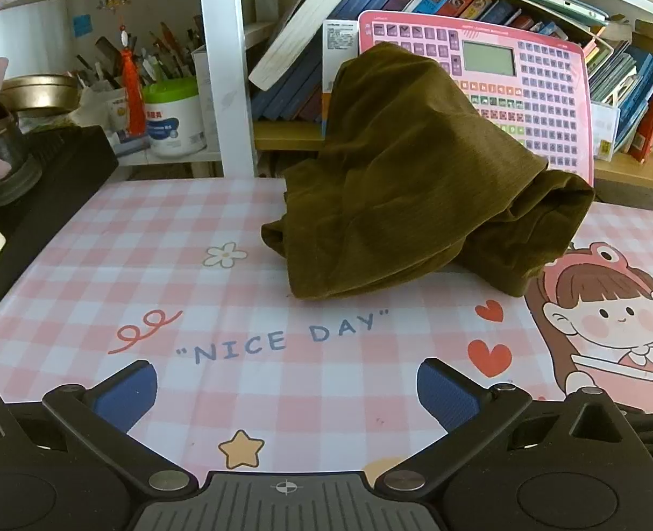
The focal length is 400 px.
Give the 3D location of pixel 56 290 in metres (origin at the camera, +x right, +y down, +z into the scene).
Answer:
(-0.245, 0.023, 0.307)

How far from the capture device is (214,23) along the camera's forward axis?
14.12 inches

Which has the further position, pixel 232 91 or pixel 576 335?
pixel 232 91

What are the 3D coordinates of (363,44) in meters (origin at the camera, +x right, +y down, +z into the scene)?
(0.045, -0.241, 0.392)

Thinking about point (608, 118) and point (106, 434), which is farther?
point (608, 118)

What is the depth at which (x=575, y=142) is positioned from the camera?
1.399 feet

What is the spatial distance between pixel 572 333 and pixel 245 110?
39.7cm

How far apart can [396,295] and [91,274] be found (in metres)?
0.273

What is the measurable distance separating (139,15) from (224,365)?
689mm

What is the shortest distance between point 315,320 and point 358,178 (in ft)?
0.358

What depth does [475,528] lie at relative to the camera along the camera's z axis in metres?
0.047

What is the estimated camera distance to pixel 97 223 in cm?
39.4

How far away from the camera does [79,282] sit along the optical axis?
0.317 m

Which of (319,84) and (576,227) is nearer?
(576,227)

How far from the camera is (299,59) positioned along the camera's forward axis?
1.469ft

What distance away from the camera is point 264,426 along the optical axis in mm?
221

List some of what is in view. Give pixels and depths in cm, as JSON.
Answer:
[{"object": "black case", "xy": [35, 217], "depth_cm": 34.4}]

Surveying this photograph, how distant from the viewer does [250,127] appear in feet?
1.466
